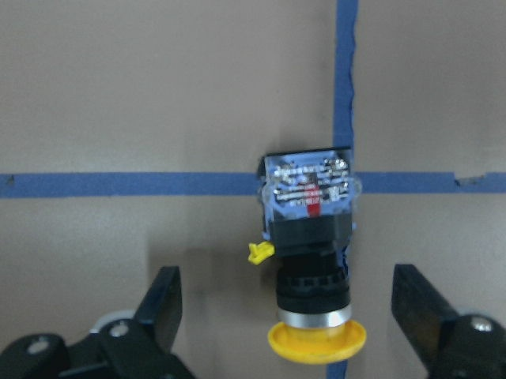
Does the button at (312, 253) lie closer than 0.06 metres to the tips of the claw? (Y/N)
Y
